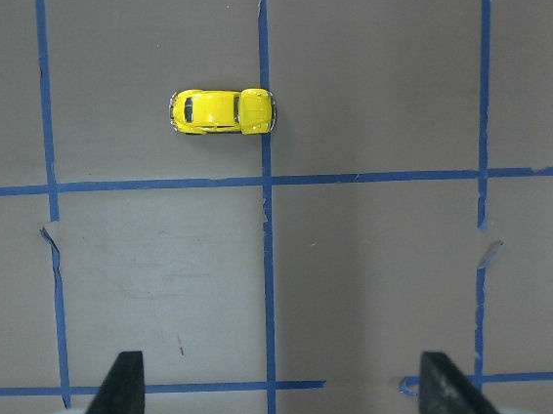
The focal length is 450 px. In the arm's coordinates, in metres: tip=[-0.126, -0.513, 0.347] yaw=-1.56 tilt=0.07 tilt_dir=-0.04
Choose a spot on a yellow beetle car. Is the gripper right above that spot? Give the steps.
Yellow beetle car: at (197, 112)
Where the gripper would land: (255, 238)
Error right in the image ≈ -0.058 m
Error up in the image ≈ 0.136 m
Image right, in the arm's axes = (cos(yaw), sin(yaw)) = (cos(-1.56), sin(-1.56)) = (0.011, -1.000)
Image up, in the arm's axes = (-sin(yaw), cos(yaw)) = (1.000, 0.011)
Move = error right * image right + error up * image up = -0.058 * (0.011, -1.000) + 0.136 * (1.000, 0.011) = (0.135, 0.059) m
Target = tip + move = (-0.126, -0.513) + (0.135, 0.059) = (0.009, -0.454) m
Distance to move = sqrt(0.135^2 + 0.059^2) = 0.147 m
Lined up (within 0.02 m)? 0.147 >= 0.02, so no
